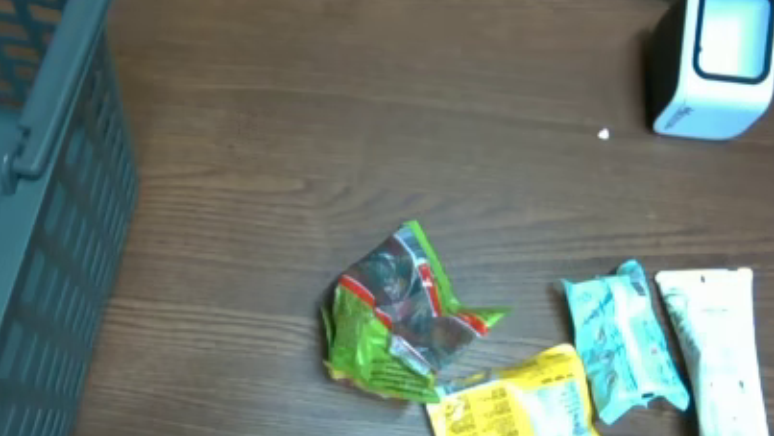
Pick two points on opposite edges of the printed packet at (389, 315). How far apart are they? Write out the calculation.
True span ≈ 10.5 cm
Endpoints: (344, 271), (442, 366)
Span in the image = sqrt((442 - 344)^2 + (366 - 271)^2) = 136 px
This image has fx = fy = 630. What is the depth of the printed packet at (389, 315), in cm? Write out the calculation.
Depth = focal length * true span / span in the image = 630 * 10.5 / 136 = 48.6 cm
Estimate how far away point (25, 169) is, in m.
0.246
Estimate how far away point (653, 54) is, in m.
0.604
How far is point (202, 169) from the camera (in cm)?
54.8
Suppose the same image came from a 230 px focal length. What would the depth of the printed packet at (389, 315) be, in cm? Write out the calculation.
Depth = focal length * true span / span in the image = 230 * 10.5 / 136 = 17.8 cm
